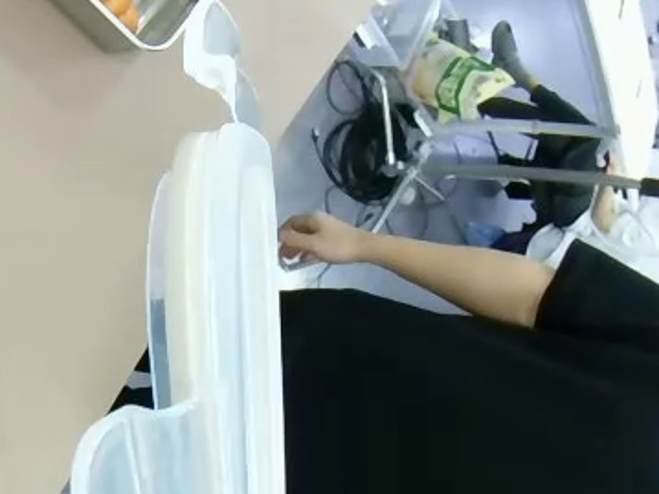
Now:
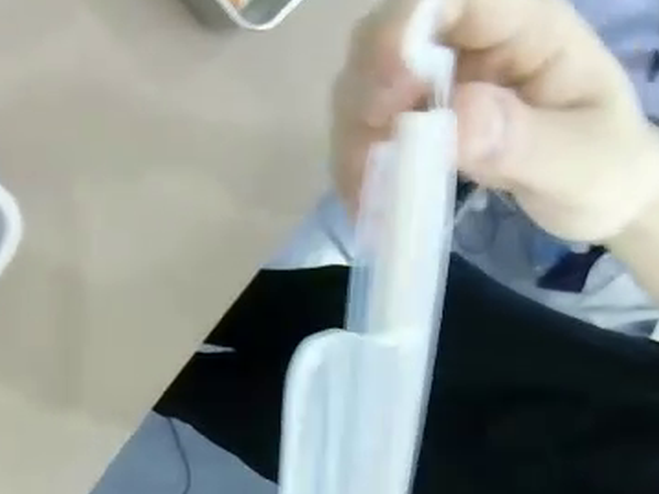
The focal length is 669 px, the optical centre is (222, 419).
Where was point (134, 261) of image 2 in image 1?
[62, 288]
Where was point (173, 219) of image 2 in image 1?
[95, 243]
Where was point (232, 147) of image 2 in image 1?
[145, 167]
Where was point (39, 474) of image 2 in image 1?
out of view
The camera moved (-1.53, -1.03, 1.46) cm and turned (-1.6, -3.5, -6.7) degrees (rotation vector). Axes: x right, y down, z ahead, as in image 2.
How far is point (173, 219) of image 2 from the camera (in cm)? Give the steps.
In image 1: (95, 243)
Lens distortion: too large to triangulate
Depth by eye ≈ 54.5 cm
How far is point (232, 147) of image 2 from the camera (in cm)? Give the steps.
In image 1: (145, 167)
Lens distortion: too large to triangulate
Depth by eye ≈ 55.3 cm
